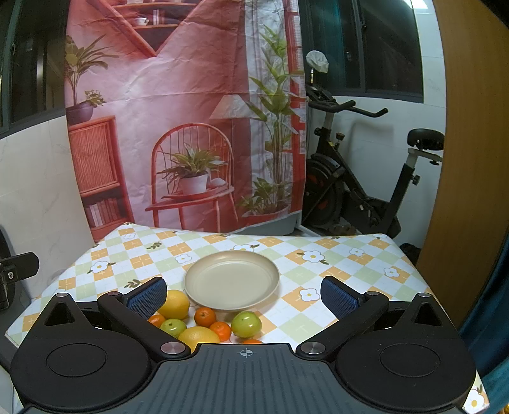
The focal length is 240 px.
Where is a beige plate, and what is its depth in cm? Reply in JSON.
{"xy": [232, 279], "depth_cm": 50.5}
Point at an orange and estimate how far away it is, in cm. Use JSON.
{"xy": [221, 328], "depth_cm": 35.4}
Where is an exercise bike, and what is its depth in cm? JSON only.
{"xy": [334, 194], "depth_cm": 139.4}
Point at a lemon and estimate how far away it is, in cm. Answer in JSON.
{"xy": [175, 308], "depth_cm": 37.8}
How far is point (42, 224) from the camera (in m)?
0.974
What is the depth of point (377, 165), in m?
1.347
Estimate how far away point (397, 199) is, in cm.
103.3
